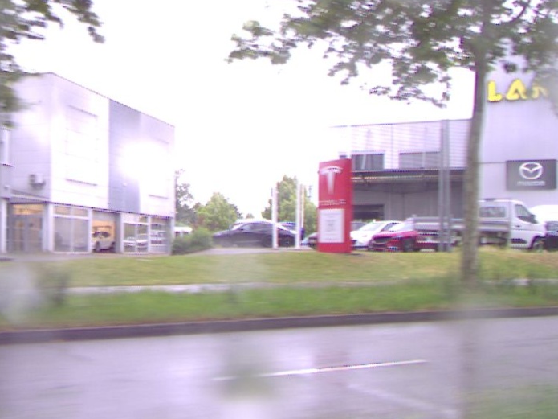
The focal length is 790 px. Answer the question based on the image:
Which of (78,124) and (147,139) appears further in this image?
(147,139)

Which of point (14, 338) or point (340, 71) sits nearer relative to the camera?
point (14, 338)

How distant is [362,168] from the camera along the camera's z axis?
6273 cm

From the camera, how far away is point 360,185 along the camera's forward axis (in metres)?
66.5

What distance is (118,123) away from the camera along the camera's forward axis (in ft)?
186

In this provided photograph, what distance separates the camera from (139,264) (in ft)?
70.2

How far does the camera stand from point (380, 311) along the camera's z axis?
14.3 m

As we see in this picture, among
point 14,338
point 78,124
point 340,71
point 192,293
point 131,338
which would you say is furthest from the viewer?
point 78,124

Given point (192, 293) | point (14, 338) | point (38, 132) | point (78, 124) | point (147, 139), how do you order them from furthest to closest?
1. point (147, 139)
2. point (78, 124)
3. point (38, 132)
4. point (192, 293)
5. point (14, 338)

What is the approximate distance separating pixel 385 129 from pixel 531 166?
12.1 m

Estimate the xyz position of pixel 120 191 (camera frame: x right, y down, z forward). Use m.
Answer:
(-11.50, -1.28, 56.92)

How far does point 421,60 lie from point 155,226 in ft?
145

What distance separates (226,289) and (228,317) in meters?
1.63

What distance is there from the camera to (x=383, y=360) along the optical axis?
9.55 m

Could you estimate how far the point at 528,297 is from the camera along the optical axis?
1726 centimetres

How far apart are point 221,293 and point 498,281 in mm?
7918

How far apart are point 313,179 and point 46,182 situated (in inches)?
894

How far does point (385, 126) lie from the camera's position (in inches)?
2613

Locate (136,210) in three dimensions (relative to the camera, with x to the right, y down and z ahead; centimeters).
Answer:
(-1245, 5, 6820)

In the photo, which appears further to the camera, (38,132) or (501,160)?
(501,160)

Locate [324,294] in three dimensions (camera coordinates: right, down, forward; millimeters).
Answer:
(765, 1495, 14899)

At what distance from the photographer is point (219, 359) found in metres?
9.05

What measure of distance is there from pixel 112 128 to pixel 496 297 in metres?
42.6
